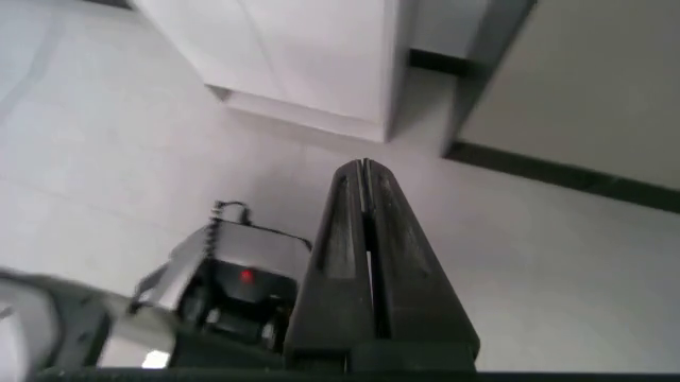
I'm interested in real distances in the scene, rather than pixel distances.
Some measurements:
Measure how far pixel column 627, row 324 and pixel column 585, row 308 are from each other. 12 centimetres
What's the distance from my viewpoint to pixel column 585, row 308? 102 centimetres
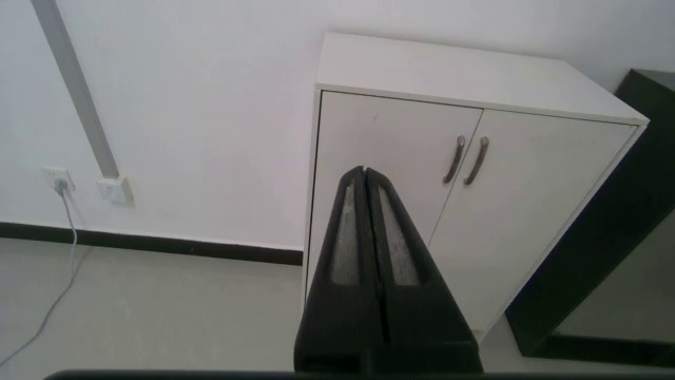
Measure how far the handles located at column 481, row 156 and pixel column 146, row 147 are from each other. 86 centimetres
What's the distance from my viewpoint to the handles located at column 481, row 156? 58 centimetres
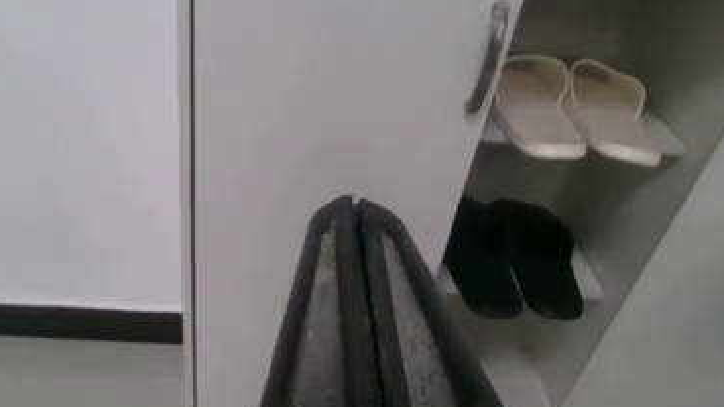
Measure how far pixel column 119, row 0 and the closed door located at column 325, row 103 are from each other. 38 centimetres
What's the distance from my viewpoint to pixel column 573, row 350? 89 centimetres
